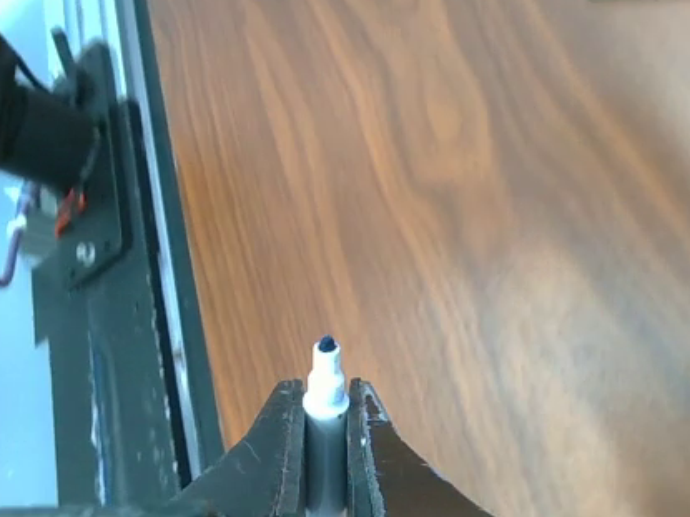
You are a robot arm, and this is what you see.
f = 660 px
| direct distance the spot at pixel (185, 439)–the slim white pen seen at (325, 494) (cm) | 26.6 |
| closer to viewer the spot at pixel (431, 406) vs the slim white pen seen at (325, 494) | slim white pen seen at (325, 494) |
| camera-to-spot at pixel (624, 439) distance (cm) | 22.2 |
| the spot at pixel (517, 323) distance from lens (cm) | 25.8 |
